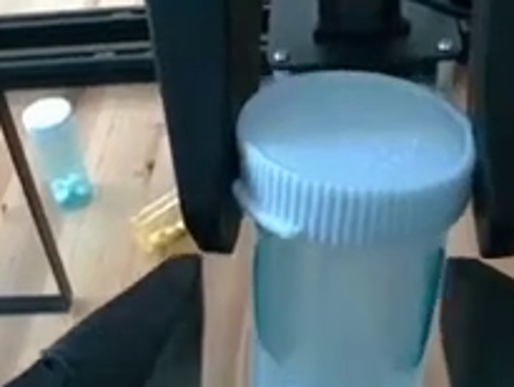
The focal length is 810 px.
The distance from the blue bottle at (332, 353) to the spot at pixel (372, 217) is 23mm.
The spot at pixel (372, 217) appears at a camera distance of 96mm.
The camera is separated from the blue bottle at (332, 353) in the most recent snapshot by 109mm.
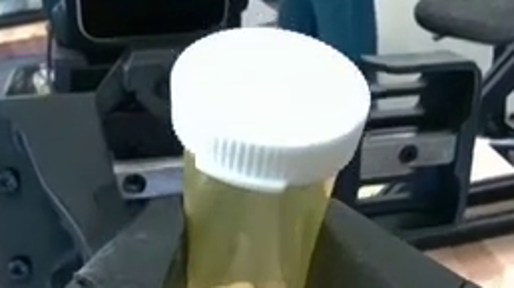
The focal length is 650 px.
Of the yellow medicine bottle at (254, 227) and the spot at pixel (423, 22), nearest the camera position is the yellow medicine bottle at (254, 227).
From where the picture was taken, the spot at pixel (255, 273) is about 98mm away.
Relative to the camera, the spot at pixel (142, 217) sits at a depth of 94mm.
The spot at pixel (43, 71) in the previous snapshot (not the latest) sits 564mm from the camera.
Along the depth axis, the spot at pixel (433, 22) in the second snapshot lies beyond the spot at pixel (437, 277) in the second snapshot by 2034mm.
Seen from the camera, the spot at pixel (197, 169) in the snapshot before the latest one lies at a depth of 111mm.
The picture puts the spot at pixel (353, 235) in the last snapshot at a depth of 91mm.
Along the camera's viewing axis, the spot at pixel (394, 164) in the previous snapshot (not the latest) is 99mm out.
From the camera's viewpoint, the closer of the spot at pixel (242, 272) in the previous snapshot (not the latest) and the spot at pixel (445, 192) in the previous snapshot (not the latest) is the spot at pixel (445, 192) in the previous snapshot (not the latest).
